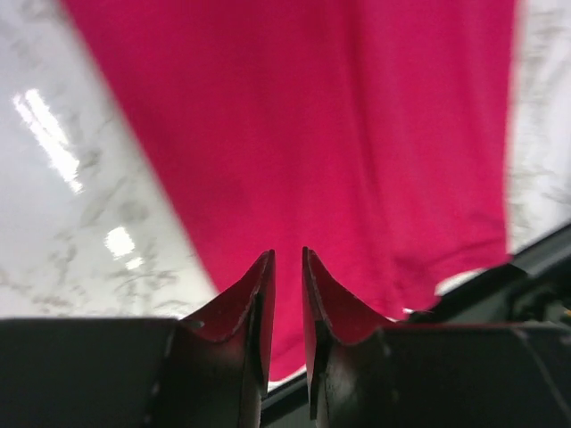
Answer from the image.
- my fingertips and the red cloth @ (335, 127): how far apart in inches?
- 3.1 inches
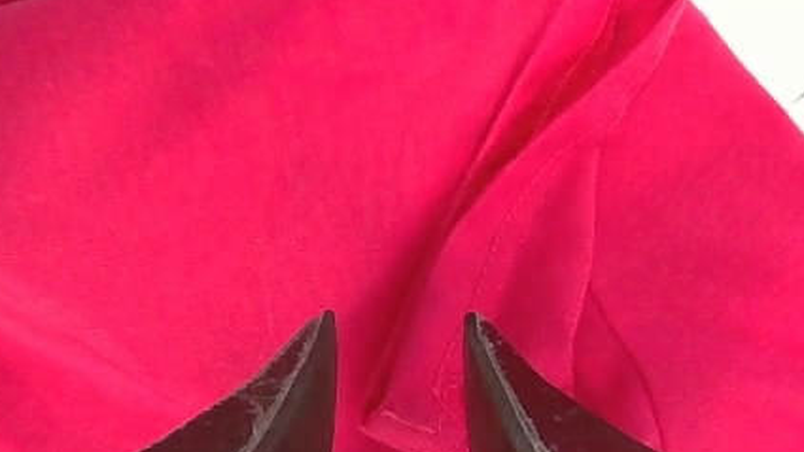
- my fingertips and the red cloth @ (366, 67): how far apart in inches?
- 2.7 inches
